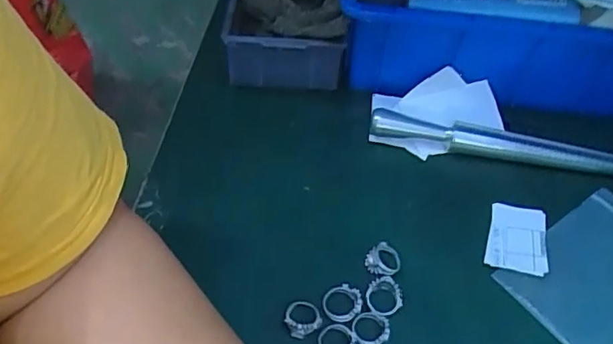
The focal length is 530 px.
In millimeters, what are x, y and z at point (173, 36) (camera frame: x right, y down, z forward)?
(-504, -514, 2031)

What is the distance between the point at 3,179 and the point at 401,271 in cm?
23.7

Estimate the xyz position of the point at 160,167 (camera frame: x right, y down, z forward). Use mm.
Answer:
(-110, -3, 405)

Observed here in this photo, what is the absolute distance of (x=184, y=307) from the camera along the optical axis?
0.26m

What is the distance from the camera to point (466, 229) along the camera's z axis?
0.36 m

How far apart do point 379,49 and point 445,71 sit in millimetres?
53

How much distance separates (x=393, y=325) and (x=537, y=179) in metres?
0.16

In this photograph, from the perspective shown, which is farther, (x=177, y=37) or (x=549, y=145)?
(x=177, y=37)

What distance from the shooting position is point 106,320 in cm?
24.6

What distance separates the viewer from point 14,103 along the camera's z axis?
186mm

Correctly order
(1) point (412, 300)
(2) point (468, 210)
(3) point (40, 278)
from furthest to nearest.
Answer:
(2) point (468, 210)
(1) point (412, 300)
(3) point (40, 278)

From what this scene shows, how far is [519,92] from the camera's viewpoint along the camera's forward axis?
42.2cm

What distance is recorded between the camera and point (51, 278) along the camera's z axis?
24.7 cm

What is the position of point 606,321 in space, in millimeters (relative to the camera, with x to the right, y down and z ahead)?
(182, 91, 324)

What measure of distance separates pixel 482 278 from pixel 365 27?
0.635ft

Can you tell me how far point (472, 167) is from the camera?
39.9cm

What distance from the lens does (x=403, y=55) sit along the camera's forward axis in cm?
40.3

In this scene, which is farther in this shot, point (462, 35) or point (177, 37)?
point (177, 37)

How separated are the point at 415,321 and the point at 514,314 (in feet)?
0.20

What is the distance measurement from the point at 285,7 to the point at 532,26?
0.610 feet

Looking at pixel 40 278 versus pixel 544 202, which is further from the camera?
pixel 544 202

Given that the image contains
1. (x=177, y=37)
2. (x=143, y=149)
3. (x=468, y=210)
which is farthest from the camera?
(x=177, y=37)

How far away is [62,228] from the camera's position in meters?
0.23
